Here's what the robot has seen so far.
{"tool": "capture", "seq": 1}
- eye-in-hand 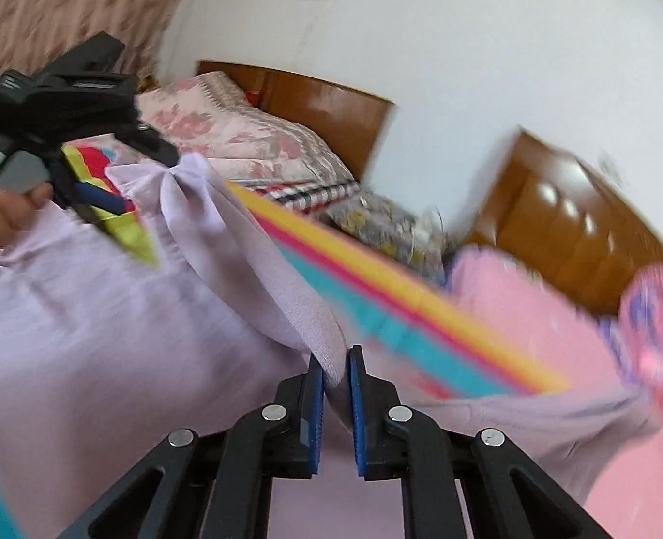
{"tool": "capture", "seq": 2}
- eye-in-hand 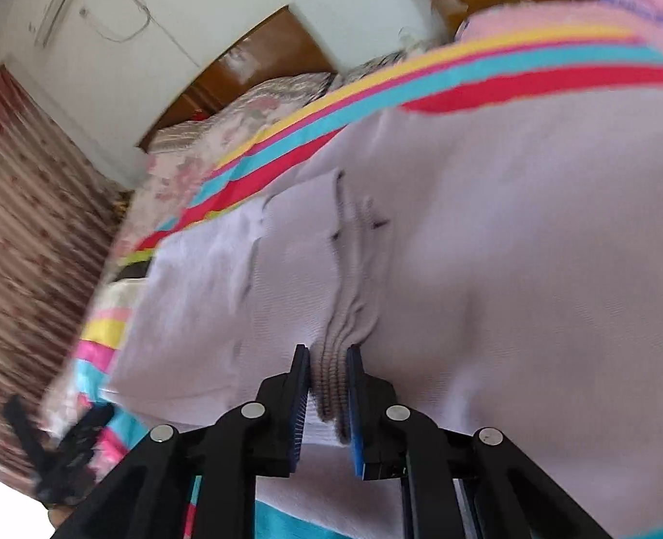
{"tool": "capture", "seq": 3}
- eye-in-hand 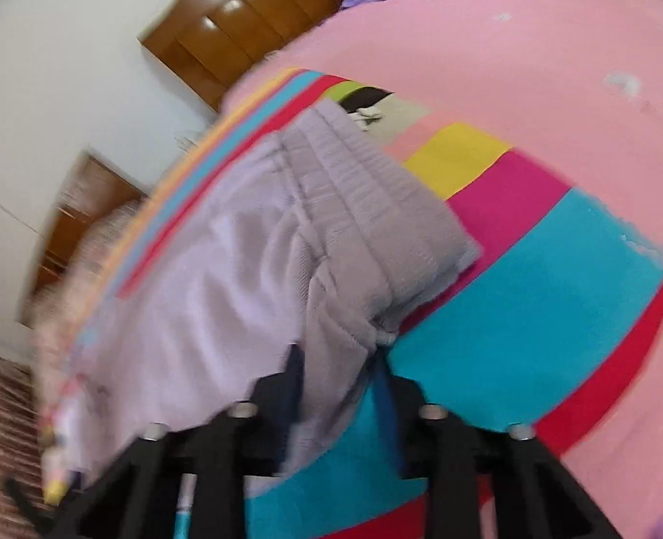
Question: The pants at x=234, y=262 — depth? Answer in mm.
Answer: 179 mm

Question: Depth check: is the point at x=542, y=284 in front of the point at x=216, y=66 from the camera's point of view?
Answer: Yes

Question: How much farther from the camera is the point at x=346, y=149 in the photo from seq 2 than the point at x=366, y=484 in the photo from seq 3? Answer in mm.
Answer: 104 mm

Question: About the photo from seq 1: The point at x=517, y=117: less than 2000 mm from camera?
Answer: Yes

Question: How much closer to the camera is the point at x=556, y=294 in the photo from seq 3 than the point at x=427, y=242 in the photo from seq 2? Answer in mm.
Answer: 34 mm

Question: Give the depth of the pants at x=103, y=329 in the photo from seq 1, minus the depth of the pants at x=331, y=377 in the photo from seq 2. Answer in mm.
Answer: 88 mm

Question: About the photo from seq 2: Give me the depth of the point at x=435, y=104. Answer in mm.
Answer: 243 mm

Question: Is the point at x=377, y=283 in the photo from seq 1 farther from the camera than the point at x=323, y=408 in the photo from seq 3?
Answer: Yes

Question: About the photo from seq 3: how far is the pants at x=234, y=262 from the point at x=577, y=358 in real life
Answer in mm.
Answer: 185 mm

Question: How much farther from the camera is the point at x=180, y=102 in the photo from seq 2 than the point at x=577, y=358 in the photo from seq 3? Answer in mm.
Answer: 1407 mm

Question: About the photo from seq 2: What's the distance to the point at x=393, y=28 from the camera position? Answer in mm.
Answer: 1082 mm

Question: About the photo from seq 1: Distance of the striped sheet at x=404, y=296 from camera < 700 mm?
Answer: Yes

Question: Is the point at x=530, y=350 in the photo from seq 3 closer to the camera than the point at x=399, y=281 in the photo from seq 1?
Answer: Yes

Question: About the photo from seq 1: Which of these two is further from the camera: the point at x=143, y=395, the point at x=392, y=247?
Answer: The point at x=392, y=247

